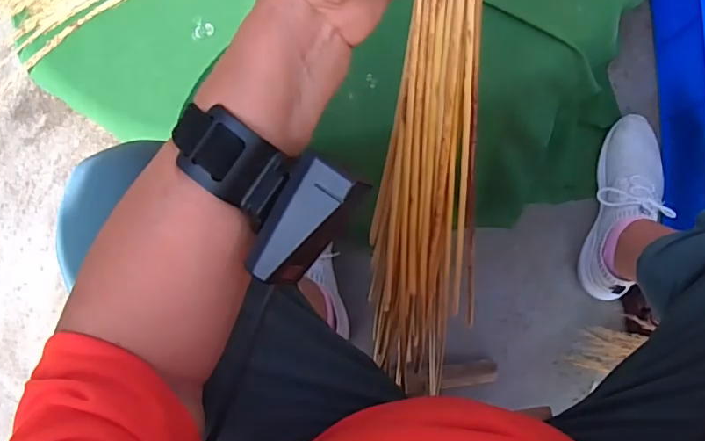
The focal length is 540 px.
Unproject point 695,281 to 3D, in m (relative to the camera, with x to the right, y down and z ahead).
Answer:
(0.261, 0.045, 0.351)

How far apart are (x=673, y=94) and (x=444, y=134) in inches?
20.95

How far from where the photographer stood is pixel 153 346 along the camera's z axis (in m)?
0.257

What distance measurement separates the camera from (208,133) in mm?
250

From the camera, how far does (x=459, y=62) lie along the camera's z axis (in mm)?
297

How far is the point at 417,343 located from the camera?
447 millimetres

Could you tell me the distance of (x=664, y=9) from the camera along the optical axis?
2.197ft

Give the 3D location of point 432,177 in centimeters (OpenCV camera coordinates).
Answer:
(5.1, -2.8, 34.5)

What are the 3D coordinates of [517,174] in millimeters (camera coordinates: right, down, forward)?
(208, -60, 664)

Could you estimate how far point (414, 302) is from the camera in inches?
16.20

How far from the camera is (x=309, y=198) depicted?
25.0 centimetres

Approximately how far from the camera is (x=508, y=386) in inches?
28.61

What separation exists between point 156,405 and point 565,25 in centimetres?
51.4

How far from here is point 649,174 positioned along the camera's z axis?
64.0cm
